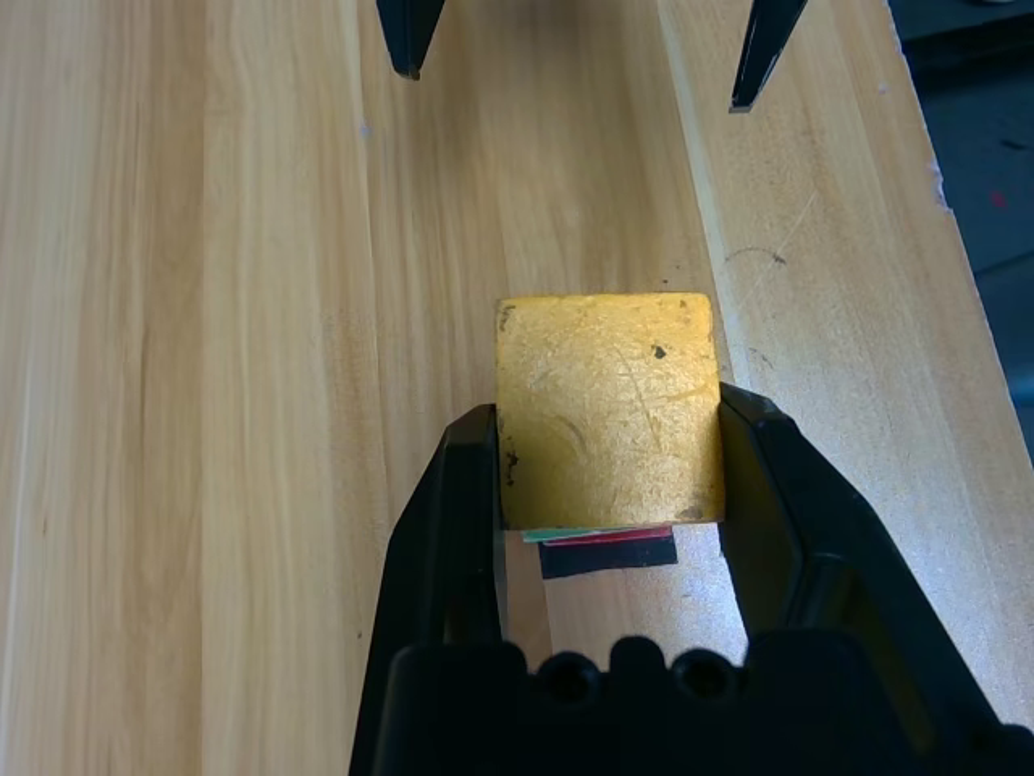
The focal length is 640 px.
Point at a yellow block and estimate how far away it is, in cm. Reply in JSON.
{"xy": [608, 400], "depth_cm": 11.0}
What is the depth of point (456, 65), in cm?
29.2
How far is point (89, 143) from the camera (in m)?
0.32
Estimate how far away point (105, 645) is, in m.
0.25
